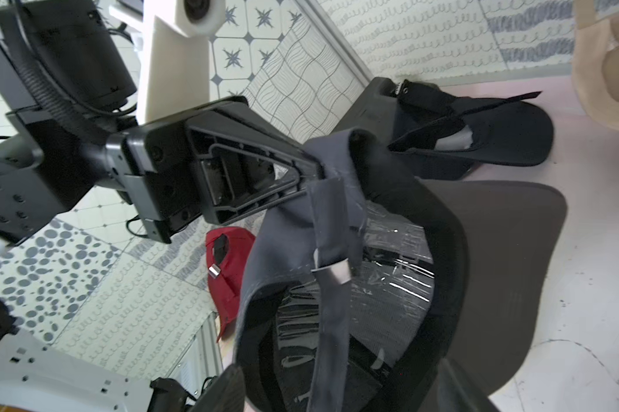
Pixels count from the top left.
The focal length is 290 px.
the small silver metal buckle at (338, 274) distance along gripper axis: 0.063 meters
